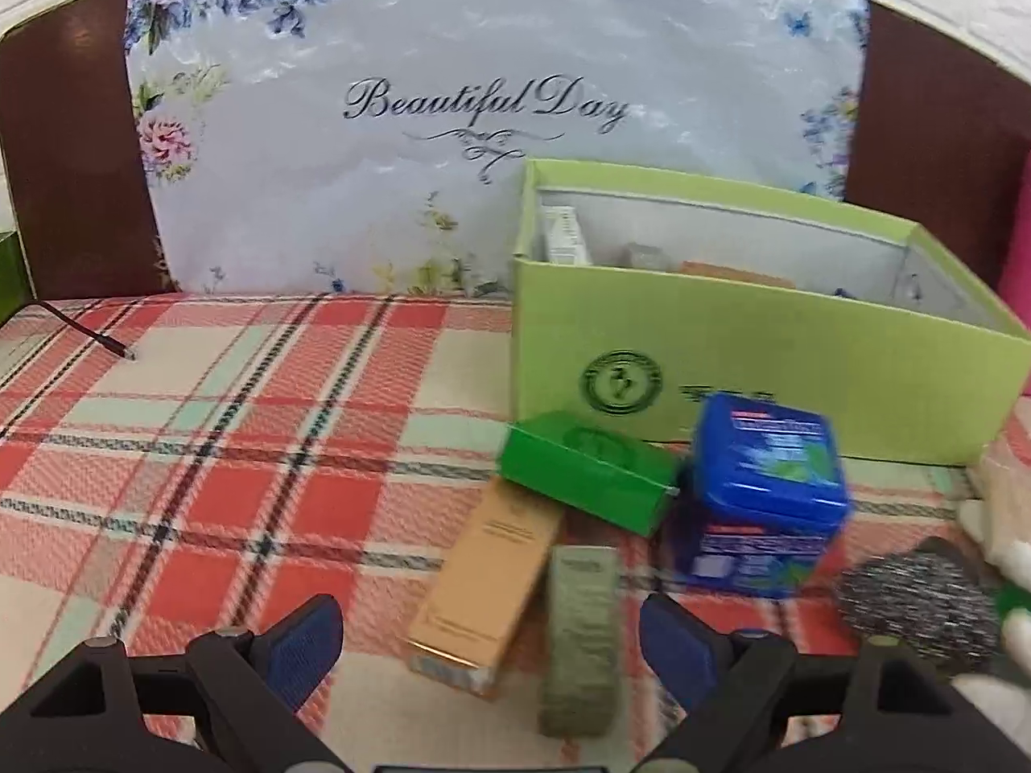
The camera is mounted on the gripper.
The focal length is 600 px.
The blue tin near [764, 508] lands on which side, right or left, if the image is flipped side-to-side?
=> left
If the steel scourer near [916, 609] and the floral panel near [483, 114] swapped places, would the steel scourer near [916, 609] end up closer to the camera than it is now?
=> no
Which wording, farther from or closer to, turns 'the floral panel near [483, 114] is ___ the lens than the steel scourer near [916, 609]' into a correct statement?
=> farther from
